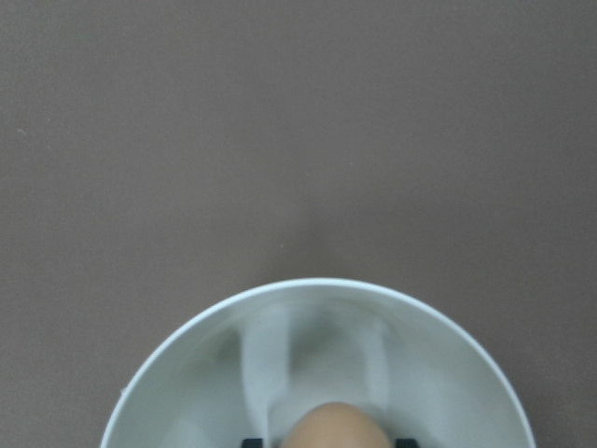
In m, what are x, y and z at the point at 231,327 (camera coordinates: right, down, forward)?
(-0.024, 0.036, 0.154)

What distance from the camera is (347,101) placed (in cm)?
16.6

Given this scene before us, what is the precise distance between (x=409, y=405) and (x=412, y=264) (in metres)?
0.05

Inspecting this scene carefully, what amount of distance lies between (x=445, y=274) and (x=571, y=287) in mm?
49

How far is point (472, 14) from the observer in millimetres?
167

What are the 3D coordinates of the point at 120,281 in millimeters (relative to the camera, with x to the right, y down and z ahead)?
(-67, 21, 164)

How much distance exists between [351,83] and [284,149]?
1.41 inches

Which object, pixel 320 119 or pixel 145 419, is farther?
pixel 320 119

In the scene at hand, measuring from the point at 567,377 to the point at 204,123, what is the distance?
170mm

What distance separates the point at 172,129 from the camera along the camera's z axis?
165 millimetres

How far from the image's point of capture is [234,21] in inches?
6.52

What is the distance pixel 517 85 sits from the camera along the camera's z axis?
0.548ft

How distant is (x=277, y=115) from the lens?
0.17 metres

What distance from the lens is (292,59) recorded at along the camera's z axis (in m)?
0.17

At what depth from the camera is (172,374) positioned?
0.14m

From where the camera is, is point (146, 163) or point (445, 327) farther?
point (146, 163)

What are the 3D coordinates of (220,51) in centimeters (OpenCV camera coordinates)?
(-3.0, -6.7, 16.5)

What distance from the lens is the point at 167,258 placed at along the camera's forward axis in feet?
0.54

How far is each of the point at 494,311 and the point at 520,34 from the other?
10.7cm

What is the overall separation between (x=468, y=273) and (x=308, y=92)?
3.64 inches
